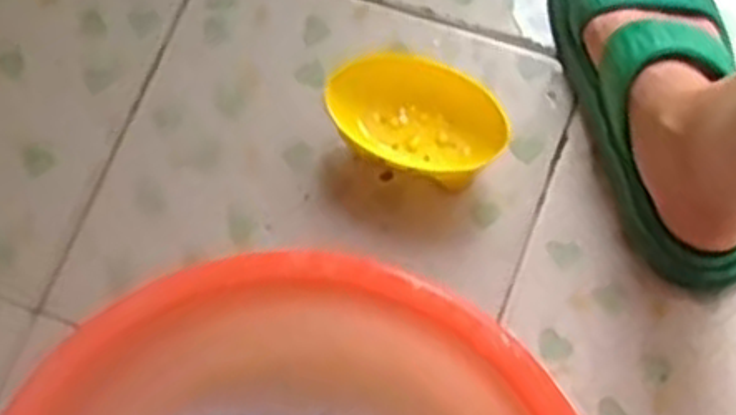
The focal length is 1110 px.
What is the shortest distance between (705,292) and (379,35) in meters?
0.30

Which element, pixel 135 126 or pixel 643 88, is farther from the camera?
pixel 135 126

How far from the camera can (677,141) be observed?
2.138 feet

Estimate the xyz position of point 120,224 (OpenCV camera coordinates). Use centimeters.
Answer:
(-17.6, 1.2, 80.0)

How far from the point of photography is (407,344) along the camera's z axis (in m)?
0.69

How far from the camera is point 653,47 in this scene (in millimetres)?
707

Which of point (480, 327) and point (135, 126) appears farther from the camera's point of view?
point (135, 126)

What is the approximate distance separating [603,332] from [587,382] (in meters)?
0.04

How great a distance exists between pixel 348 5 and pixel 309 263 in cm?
26.5

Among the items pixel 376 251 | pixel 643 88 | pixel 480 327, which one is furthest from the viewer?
pixel 376 251

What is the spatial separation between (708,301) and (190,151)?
378 millimetres

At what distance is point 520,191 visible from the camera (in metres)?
0.77

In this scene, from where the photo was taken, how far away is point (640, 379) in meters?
0.72

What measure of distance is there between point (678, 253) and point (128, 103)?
408 millimetres

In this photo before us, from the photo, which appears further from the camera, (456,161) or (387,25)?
(387,25)

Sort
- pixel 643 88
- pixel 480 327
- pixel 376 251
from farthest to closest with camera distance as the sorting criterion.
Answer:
pixel 376 251 → pixel 643 88 → pixel 480 327

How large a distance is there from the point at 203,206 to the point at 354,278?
196 millimetres

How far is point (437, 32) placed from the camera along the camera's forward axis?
81.3cm

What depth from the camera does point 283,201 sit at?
2.573 feet

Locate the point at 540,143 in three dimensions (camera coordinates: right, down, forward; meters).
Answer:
(0.122, -0.045, 0.779)

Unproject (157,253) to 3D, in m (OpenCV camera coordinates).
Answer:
(-0.148, 0.032, 0.788)

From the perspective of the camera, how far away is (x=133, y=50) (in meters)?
0.84

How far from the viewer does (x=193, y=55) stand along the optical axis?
2.710 feet
